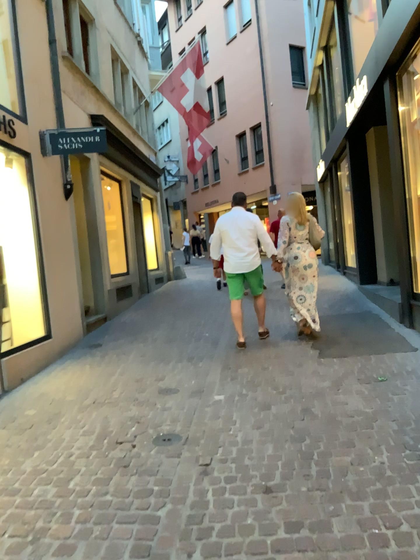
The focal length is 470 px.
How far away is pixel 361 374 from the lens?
3936mm

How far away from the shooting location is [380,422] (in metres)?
3.01

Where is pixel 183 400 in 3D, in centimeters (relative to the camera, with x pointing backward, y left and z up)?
(-381, 21, -103)

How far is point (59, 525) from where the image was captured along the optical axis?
7.46 ft

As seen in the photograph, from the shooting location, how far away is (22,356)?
4727 mm

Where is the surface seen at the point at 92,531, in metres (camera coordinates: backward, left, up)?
(-2.21, 0.55, -1.21)

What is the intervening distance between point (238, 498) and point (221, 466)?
0.36 metres

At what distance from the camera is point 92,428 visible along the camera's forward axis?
3352 millimetres

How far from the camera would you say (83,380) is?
14.7ft

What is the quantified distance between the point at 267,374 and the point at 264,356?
0.56m

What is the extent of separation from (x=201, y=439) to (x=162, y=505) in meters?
0.72

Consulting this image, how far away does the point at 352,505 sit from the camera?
7.20 ft

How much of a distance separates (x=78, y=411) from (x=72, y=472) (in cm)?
97

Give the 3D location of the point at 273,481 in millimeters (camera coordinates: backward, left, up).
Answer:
(-2475, -340, -1093)

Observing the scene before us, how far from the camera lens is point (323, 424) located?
3084 mm

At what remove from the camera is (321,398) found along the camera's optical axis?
3539 millimetres
